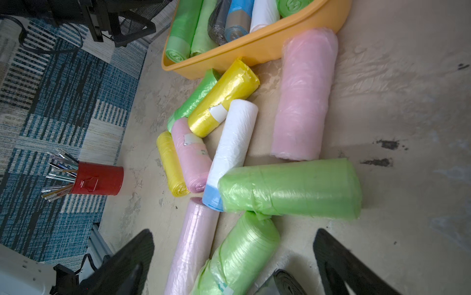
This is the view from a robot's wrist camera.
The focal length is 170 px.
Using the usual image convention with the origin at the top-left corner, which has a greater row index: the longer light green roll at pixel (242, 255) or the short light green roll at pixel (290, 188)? The longer light green roll.
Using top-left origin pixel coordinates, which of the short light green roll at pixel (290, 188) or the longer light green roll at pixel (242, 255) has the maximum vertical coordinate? The longer light green roll.
